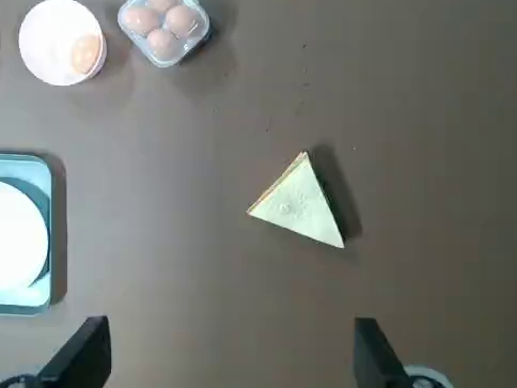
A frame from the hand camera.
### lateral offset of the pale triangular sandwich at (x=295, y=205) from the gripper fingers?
right by 5.9cm

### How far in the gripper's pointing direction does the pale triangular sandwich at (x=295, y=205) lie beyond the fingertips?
42.2cm

